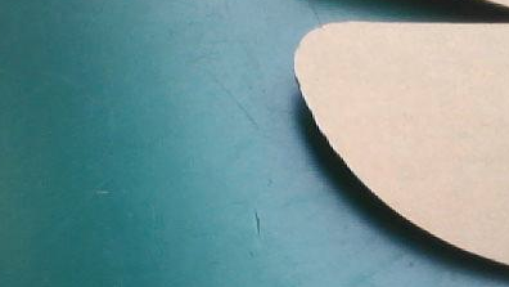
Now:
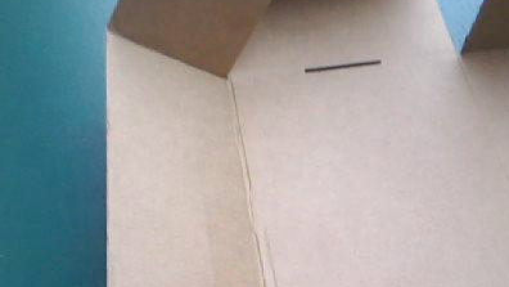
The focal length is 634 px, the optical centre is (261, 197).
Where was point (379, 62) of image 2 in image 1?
out of view
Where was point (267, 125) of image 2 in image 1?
out of view
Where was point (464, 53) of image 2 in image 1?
out of view
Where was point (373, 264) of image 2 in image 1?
out of view
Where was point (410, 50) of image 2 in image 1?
out of view
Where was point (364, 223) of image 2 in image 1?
out of view
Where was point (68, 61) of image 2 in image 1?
out of view
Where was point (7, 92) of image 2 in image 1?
out of view
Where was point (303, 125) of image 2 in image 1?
out of view
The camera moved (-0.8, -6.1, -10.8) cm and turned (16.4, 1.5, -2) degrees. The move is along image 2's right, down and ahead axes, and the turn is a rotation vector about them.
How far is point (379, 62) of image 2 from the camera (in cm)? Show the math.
Same point in image 1: out of view, so can't triangulate
Estimated depth: about 52.0 cm
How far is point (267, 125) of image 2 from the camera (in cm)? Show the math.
Same point in image 1: out of view, so can't triangulate
Estimated depth: about 47.6 cm
